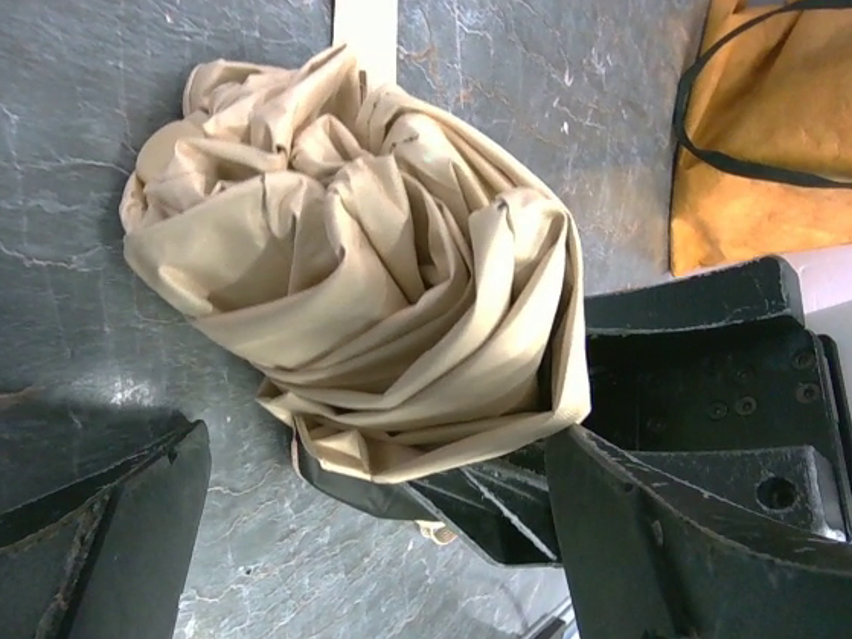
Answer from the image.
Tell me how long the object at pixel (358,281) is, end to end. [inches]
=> Approx. 4.1 inches.
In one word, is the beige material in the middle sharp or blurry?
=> Sharp
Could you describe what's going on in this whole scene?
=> A crumpled bundle of beige fabric sits over a dark grey, stone-like surface with pale veins, close to black gripper parts. A pale strip shows behind the fabric at the top. In the upper right there is an orange-yellow item with a black cord across it.
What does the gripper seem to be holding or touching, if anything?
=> It appears to be touching a bunched-up piece of beige fabric.
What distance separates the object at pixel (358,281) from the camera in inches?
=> Approx. 4.2 inches.
